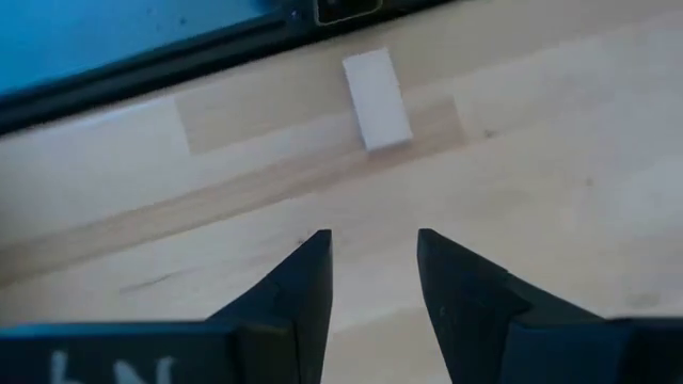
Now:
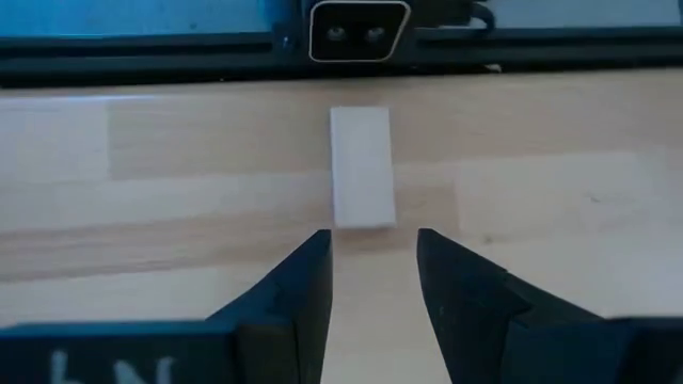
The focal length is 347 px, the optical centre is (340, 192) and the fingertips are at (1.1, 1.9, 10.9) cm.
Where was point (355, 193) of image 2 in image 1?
[376, 121]
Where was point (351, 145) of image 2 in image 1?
[366, 85]
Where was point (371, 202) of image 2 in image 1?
[390, 126]
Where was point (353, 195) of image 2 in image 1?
[375, 123]
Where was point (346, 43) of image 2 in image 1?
[342, 3]
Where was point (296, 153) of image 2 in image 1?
[324, 102]
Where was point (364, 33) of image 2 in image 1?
out of view
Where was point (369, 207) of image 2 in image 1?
[389, 131]
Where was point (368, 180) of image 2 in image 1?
[384, 109]
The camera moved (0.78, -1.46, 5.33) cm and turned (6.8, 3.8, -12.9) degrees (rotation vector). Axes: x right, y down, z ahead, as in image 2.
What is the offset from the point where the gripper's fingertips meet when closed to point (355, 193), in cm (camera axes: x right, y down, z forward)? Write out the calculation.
Same point in image 1: (376, 121)
Lens distortion: small
With the camera's turn undone = (376, 121) rotated by (-6.8, -3.8, 12.9) degrees = (363, 170)
Parallax in y = 170 - 193 = -23 px
Pixels from centre = 170 - 192 = -22 px
Depth = (focal length * move down - pixels from centre * move ahead) / parallax = (347 * (-1.46) - (-22) * 5.33) / (-23) = (-506.62 - (-117.26)) / (-23) = -389.36 / (-23) = 16.9 cm
Right of the camera = (x - centre x) * depth / focal length = (355 - 340) * 16.9 / 347 = 0.7 cm
Down from the camera = (y - centre y) * depth / focal length = (193 - 192) * 16.9 / 347 = 0.0 cm
From the fingertips = (right, down, depth) - fingertips = (0.7, 0.0, 16.9) - (1.1, 1.9, 10.9) = (-0.4, -1.9, 6.0) cm
Would closing now pinch that exact spot? no
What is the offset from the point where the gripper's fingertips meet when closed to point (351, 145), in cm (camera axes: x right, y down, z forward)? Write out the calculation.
Same point in image 1: (366, 85)
Lens distortion: small
With the camera's turn undone = (366, 85) rotated by (-6.8, -3.8, 12.9) degrees = (361, 134)
Parallax in y = 134 - 145 = -11 px
Pixels from centre = 134 - 192 = -58 px
Depth = (focal length * move down - pixels from centre * move ahead) / parallax = (347 * (-1.46) - (-58) * 5.33) / (-11) = (-506.62 - (-309.14)) / (-11) = -197.48 / (-11) = 18.0 cm
Right of the camera = (x - centre x) * depth / focal length = (351 - 340) * 18.0 / 347 = 0.6 cm
Down from the camera = (y - centre y) * depth / focal length = (145 - 192) * 18.0 / 347 = -2.4 cm
From the fingertips = (right, down, depth) - fingertips = (0.6, -2.4, 18.0) - (1.1, 1.9, 10.9) = (-0.5, -4.3, 7.1) cm
Would closing now pinch that exact spot? no
